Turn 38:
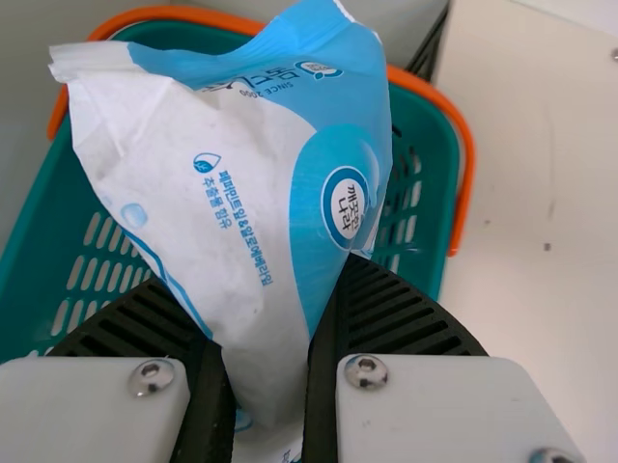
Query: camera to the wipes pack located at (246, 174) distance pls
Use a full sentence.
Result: The wipes pack located at (246, 174) lies at roughly 8.1cm from the camera.
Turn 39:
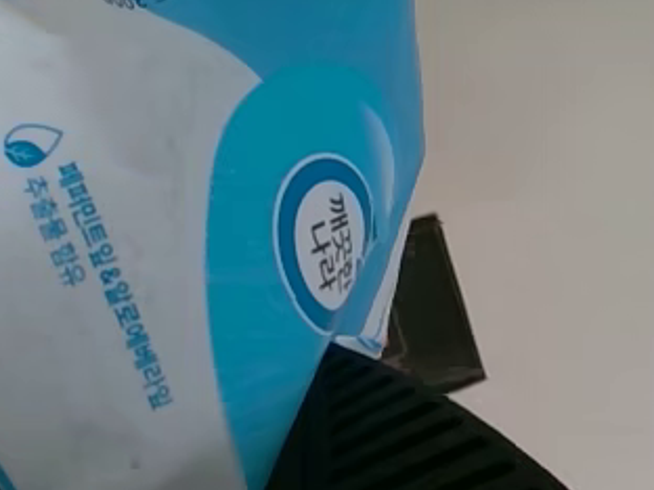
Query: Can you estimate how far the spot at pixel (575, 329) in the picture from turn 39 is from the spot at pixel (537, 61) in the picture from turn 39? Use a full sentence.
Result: The direct distance between the spot at pixel (537, 61) in the picture from turn 39 and the spot at pixel (575, 329) in the picture from turn 39 works out to 9.3cm.
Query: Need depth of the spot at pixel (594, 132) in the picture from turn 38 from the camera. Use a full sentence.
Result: The range from the camera to the spot at pixel (594, 132) in the picture from turn 38 is 34.9cm.
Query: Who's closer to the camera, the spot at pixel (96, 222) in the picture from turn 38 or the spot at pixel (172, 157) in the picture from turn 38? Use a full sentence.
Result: Between the spot at pixel (96, 222) in the picture from turn 38 and the spot at pixel (172, 157) in the picture from turn 38, the one more in the foreground is the spot at pixel (172, 157) in the picture from turn 38.
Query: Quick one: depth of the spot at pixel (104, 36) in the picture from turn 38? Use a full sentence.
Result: The photo places the spot at pixel (104, 36) in the picture from turn 38 at a depth of 25.0cm.
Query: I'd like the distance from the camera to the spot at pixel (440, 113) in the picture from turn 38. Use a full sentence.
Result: The spot at pixel (440, 113) in the picture from turn 38 lies at roughly 27.6cm from the camera.
